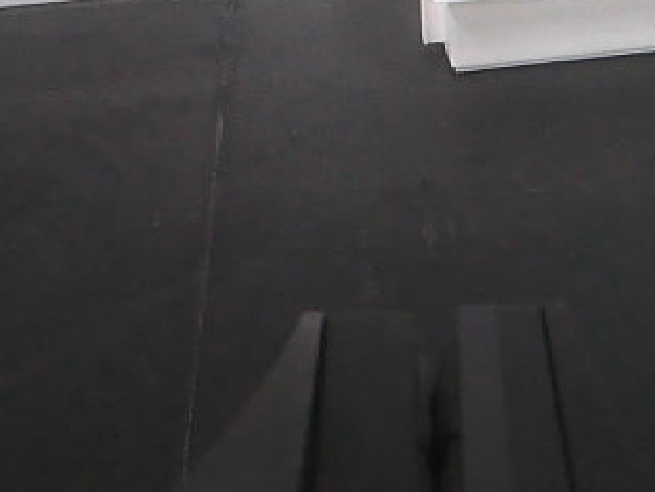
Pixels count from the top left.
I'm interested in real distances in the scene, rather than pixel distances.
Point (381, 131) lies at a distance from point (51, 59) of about 26 cm.
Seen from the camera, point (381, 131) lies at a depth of 56 cm.
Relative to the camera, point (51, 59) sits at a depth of 70 cm.
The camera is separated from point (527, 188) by 49 cm.
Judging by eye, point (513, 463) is 9 cm from the camera.
